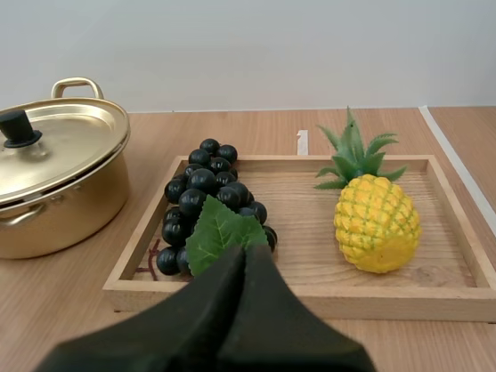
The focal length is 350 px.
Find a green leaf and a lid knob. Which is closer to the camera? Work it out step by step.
Green leaf: at (223, 229), depth ≈ 22.2 cm
Lid knob: at (16, 130), depth ≈ 27.7 cm
Depths: 22.2 < 27.7
Closer: green leaf
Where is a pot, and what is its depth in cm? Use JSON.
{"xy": [64, 180], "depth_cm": 24.9}
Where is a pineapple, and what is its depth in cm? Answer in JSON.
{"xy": [377, 217], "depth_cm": 21.6}
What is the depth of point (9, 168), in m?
0.261
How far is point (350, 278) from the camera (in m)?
0.245
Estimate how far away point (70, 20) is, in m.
0.426
